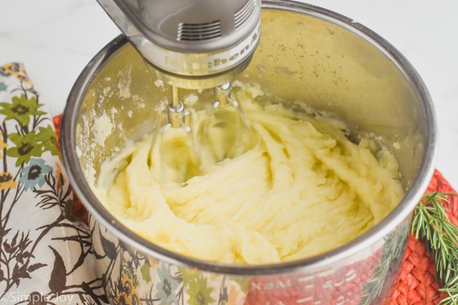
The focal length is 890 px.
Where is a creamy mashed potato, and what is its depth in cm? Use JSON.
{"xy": [251, 188], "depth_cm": 59.9}
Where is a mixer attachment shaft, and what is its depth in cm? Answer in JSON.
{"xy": [175, 110], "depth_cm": 55.5}
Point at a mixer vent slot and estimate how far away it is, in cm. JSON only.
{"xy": [199, 31], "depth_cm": 45.5}
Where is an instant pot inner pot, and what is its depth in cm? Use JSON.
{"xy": [284, 77], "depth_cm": 63.4}
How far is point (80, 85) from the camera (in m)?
0.53
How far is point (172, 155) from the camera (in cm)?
62.1
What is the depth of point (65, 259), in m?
0.56
